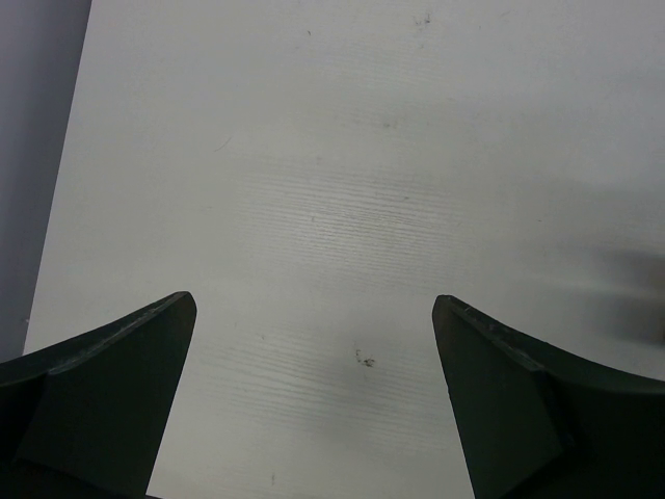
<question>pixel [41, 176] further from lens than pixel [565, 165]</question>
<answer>yes</answer>
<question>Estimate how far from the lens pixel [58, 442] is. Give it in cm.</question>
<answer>7.6 cm</answer>
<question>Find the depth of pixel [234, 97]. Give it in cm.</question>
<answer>33.2 cm</answer>
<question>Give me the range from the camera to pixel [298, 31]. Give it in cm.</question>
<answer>33.1 cm</answer>
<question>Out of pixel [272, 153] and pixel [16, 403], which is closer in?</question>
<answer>pixel [16, 403]</answer>
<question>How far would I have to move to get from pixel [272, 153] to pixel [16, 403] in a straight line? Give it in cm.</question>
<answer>28.2 cm</answer>
